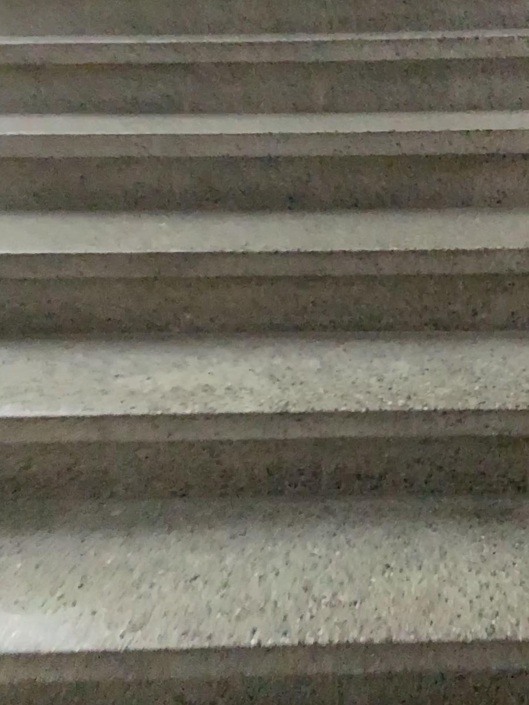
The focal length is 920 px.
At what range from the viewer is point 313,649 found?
111 centimetres

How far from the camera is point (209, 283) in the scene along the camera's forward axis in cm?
159

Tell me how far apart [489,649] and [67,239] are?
981 millimetres

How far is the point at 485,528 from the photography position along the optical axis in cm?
130

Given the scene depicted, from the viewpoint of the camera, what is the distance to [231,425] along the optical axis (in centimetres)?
135

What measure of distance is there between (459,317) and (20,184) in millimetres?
930

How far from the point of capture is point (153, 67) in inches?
82.7

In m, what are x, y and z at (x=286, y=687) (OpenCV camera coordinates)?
(0.03, 0.42, 1.17)

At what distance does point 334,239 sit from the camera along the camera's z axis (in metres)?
1.60

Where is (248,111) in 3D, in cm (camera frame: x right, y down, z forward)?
(-4, -55, 207)

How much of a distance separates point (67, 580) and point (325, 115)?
1.11 metres

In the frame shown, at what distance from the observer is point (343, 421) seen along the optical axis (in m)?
1.34

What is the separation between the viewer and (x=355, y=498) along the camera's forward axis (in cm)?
139

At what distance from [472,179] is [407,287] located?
1.17 feet

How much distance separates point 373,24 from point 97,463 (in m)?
1.38

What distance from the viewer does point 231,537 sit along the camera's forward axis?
1304mm

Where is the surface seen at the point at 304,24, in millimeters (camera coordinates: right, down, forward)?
(99, -816, 2239)

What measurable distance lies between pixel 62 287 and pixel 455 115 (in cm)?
85
